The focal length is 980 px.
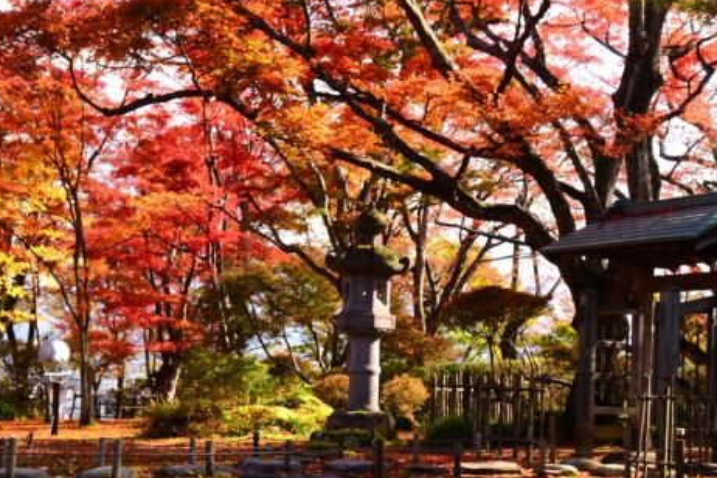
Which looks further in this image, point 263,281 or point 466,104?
point 263,281

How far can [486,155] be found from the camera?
14.3 metres

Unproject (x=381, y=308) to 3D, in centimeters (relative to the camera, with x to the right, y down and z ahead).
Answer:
(35, 107, 1516)

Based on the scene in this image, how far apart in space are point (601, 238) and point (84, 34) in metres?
7.78

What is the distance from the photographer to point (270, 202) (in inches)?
877

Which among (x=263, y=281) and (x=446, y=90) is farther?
(x=263, y=281)

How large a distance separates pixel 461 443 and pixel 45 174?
38.9 ft

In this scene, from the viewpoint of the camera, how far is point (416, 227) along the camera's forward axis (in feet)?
76.6

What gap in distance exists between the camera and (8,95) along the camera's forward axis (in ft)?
61.7

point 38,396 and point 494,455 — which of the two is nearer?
point 494,455

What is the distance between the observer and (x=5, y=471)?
1078cm

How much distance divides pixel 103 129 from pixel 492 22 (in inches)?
338

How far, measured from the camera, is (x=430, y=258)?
2448cm

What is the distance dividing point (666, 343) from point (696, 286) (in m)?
0.93

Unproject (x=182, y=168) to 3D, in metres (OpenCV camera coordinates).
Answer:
(-3.55, -1.42, 19.98)

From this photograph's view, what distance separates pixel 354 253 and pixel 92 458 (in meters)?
4.82

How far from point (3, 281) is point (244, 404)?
27.3ft

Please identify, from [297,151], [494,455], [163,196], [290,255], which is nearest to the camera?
[494,455]

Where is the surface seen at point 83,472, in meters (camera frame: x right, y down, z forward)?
(-3.18, 2.70, 11.35)

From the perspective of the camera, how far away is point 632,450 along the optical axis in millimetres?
12956

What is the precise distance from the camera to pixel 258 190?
2094 centimetres

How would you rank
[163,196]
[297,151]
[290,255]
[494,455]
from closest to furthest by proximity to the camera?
[494,455], [297,151], [163,196], [290,255]

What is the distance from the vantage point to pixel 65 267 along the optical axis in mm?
23231
